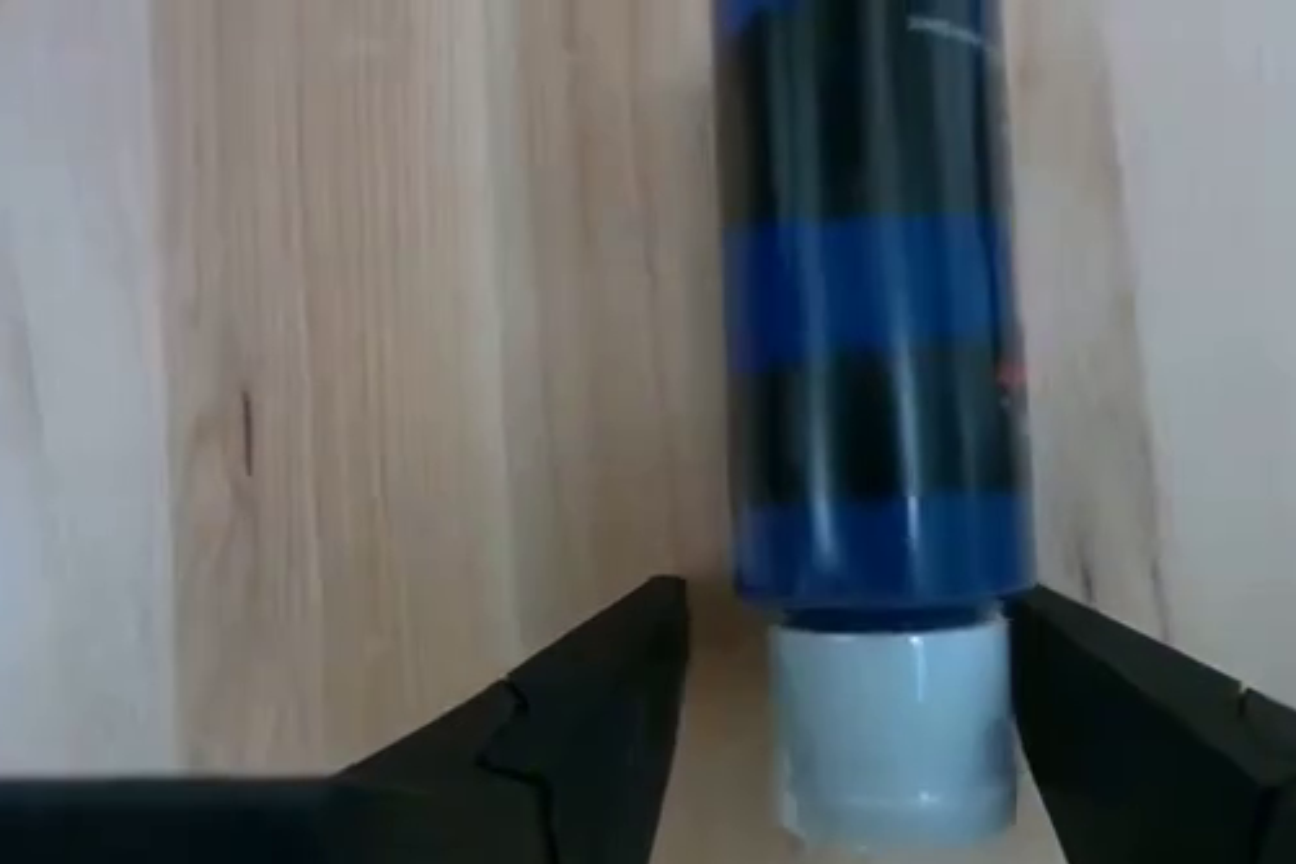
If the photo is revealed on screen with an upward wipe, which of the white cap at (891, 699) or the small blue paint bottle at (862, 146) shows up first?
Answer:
the white cap
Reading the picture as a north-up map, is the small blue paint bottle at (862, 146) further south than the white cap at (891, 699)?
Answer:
no
